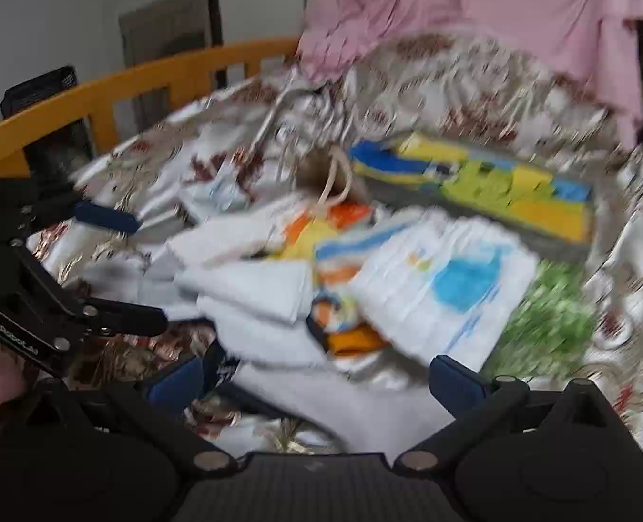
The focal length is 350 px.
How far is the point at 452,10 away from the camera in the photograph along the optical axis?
833 millimetres

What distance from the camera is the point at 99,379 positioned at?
206 millimetres

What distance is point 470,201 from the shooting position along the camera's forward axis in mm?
442

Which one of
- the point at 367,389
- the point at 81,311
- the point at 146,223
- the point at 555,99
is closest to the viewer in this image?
the point at 81,311

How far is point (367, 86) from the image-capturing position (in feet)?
2.22

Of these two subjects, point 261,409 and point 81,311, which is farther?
point 261,409

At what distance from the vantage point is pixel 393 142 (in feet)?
1.89

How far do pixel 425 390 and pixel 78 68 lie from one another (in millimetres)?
2518

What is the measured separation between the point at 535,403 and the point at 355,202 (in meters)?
0.32

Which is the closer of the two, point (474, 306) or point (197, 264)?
point (474, 306)

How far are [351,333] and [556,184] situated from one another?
0.44 m

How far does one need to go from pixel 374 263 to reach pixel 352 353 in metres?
0.07

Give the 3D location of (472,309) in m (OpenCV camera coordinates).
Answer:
(0.098, 0.031, 0.214)

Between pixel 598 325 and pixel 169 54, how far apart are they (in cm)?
206.1

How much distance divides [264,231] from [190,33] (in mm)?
1696

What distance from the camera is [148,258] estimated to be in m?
0.34

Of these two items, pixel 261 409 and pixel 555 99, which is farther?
pixel 555 99

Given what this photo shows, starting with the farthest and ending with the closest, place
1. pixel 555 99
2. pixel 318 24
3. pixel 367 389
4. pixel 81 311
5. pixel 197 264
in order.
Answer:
1. pixel 318 24
2. pixel 555 99
3. pixel 197 264
4. pixel 367 389
5. pixel 81 311

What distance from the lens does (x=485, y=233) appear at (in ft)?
0.80

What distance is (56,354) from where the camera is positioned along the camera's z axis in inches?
4.38

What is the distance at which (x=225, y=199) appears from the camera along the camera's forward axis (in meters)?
0.36

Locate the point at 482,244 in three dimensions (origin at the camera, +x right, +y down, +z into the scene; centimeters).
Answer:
(11.6, -1.2, 23.7)

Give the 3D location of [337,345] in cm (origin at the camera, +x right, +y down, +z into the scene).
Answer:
(1.2, 6.4, 26.5)
